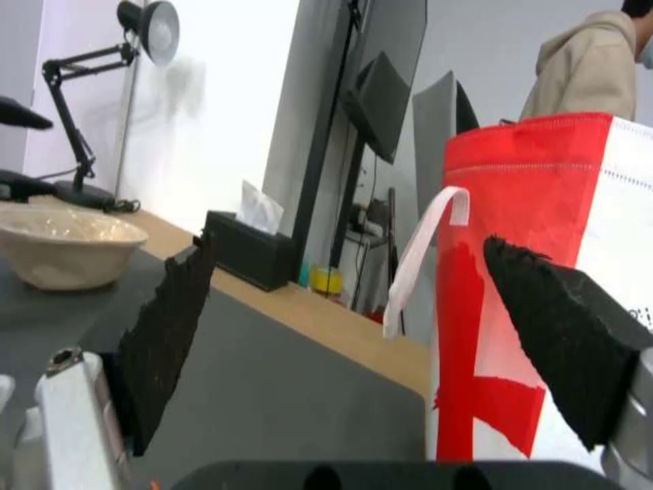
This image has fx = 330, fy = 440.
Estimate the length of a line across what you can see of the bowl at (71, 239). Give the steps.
Physical size ~ 12.7 cm
Edges: (68, 290), (74, 209)
Size in pixels = sqrt((74 - 68)**2 + (290 - 209)**2) = 81 px
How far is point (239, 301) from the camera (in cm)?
67.7
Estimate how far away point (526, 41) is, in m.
2.583
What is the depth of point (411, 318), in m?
2.932
